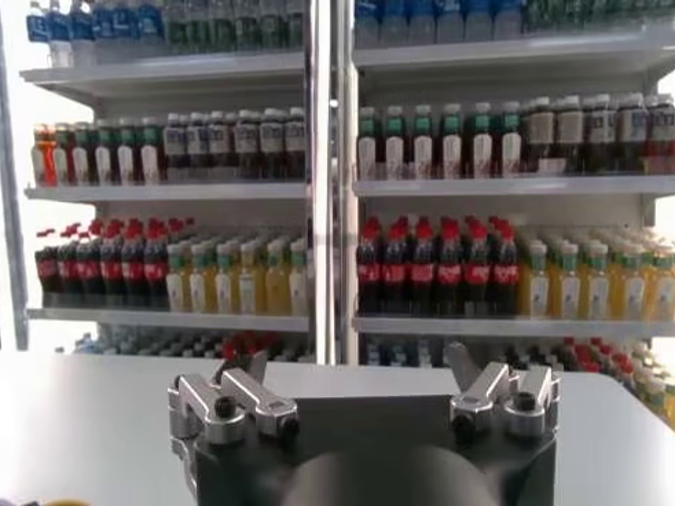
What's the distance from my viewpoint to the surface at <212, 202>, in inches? ~63.2 in.
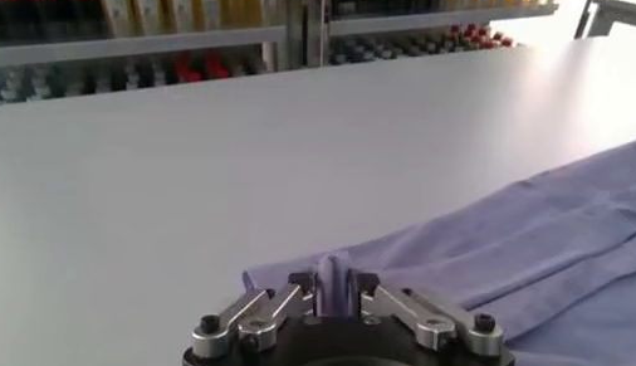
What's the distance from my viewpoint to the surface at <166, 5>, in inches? ~38.6 in.
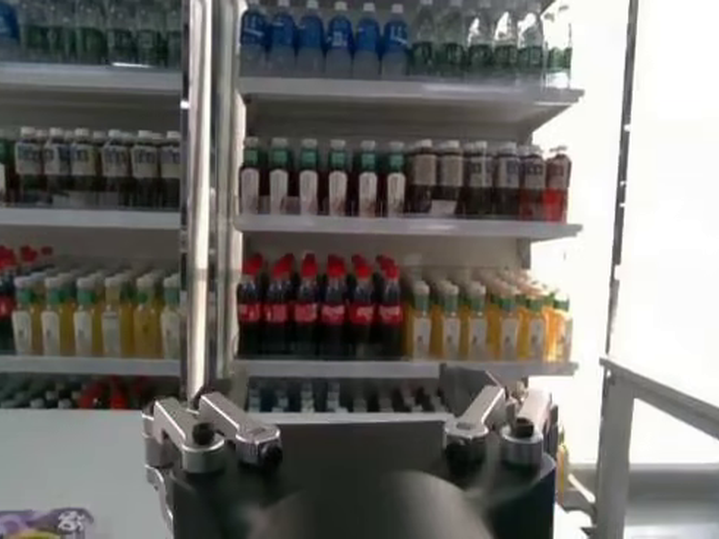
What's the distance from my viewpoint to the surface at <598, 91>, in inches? ~66.1 in.
